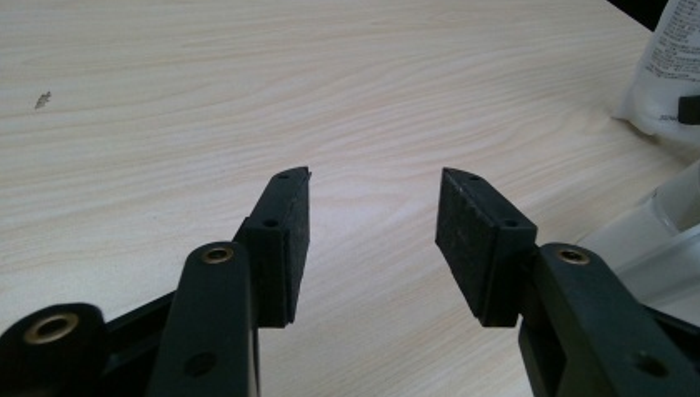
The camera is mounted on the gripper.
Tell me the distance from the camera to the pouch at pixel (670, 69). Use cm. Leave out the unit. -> 29.6
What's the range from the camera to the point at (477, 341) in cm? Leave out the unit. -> 19.1
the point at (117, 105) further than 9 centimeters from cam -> yes
